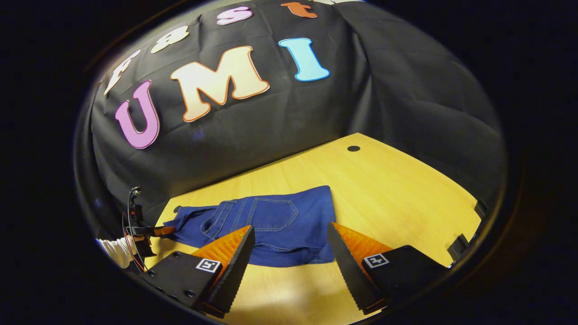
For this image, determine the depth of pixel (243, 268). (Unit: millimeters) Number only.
85
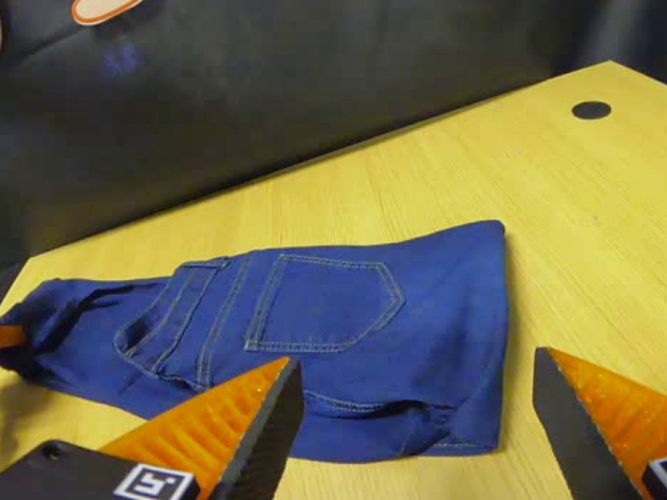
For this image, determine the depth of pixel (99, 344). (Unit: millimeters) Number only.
470
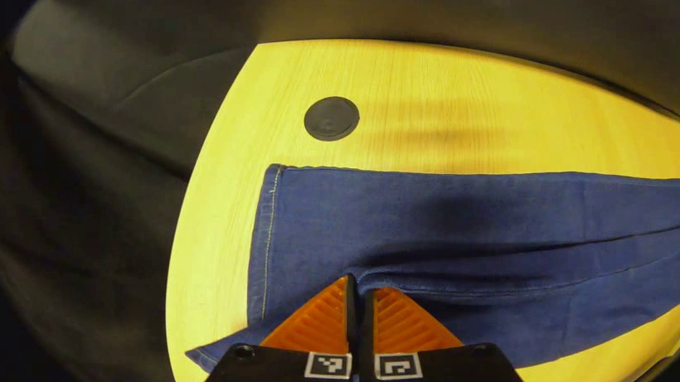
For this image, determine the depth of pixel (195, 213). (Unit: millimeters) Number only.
246
